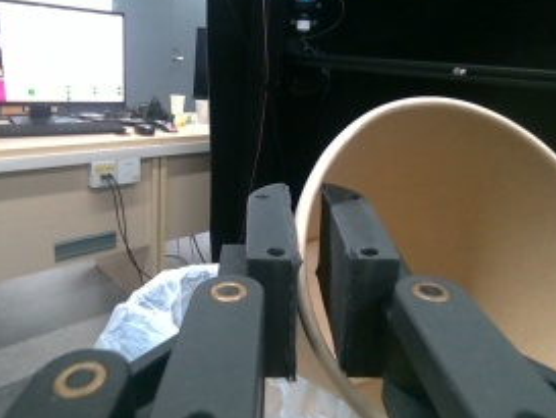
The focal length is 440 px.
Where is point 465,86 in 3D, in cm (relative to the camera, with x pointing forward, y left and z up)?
(102.9, -43.2, 28.3)

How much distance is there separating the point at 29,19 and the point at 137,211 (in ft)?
2.491

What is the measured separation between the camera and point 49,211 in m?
1.353

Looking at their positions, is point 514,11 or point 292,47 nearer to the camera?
point 514,11

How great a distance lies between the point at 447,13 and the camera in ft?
3.407

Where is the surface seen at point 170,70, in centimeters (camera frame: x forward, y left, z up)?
(436.9, 109.4, 140.2)

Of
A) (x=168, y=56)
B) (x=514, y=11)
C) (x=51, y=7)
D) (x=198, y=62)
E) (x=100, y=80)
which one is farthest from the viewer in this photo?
(x=168, y=56)

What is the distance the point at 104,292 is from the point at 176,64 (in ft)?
10.150

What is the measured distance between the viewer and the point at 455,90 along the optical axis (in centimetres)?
104.9

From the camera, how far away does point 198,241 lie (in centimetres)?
210.4

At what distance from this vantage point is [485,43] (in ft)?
3.235

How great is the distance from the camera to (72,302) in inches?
71.60

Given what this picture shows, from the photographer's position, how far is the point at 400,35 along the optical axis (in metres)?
1.130

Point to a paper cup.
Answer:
[487, 259]

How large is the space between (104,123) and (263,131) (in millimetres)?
653

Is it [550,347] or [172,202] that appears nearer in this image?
[550,347]

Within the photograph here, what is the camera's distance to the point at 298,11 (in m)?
1.322

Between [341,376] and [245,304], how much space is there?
1.21 inches
